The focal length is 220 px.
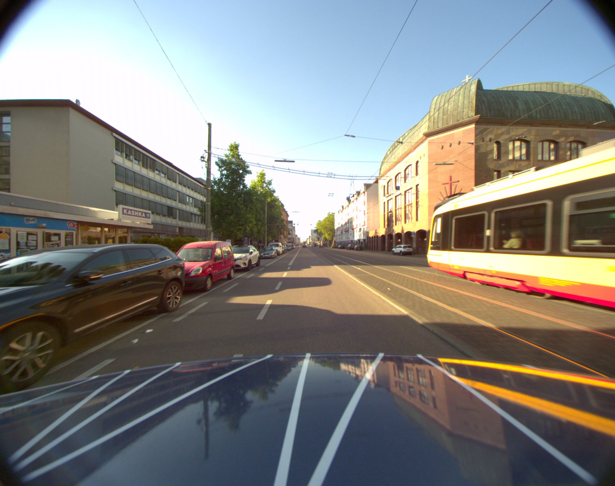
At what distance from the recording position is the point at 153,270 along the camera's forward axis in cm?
478

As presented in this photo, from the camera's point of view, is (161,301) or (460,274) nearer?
(161,301)

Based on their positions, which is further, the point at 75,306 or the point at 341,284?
the point at 341,284

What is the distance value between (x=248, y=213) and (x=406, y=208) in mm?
25475

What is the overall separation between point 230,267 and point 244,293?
2.61 m

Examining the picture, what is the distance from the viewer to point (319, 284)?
8677 millimetres

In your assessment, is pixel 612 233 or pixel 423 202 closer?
pixel 612 233

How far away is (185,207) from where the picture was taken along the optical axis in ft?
140

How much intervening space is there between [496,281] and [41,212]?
2058cm

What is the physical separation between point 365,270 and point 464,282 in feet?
15.9

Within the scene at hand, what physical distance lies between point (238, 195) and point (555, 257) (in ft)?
91.0

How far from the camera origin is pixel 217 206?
25.6 meters

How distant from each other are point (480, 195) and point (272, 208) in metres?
41.6

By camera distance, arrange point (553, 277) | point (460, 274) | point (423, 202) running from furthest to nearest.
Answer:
point (423, 202), point (460, 274), point (553, 277)

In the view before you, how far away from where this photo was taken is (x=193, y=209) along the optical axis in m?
45.7

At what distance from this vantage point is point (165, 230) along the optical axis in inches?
1422

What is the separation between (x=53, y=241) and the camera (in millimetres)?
10890

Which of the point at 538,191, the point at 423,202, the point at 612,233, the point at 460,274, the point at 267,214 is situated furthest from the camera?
the point at 267,214

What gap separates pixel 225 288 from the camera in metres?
8.67

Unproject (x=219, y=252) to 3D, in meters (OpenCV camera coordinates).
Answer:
(-3.64, 0.31, 8.79)

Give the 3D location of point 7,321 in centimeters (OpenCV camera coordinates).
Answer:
(-333, 84, 239)

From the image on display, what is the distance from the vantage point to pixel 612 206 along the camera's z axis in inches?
156

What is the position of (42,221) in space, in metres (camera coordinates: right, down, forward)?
(-12.82, -1.16, 10.39)
